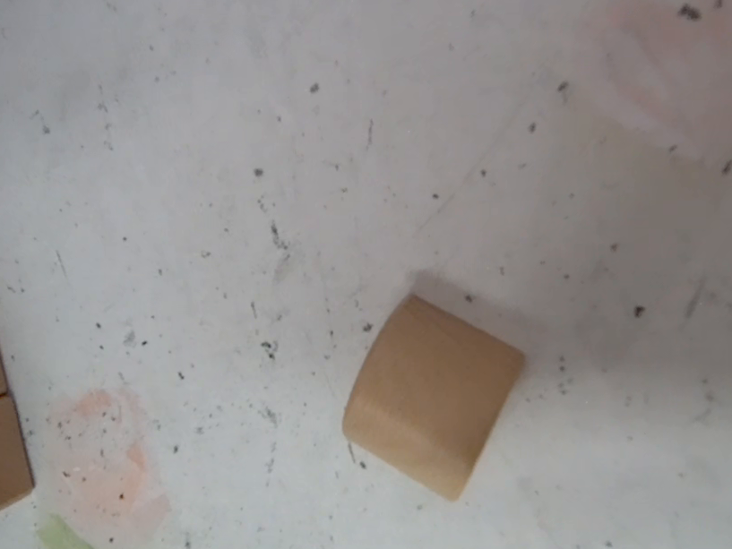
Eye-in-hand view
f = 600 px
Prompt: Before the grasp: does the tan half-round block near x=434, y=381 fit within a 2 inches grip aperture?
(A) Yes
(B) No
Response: A

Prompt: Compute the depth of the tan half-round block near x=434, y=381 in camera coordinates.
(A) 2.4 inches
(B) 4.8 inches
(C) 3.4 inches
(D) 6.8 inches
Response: B

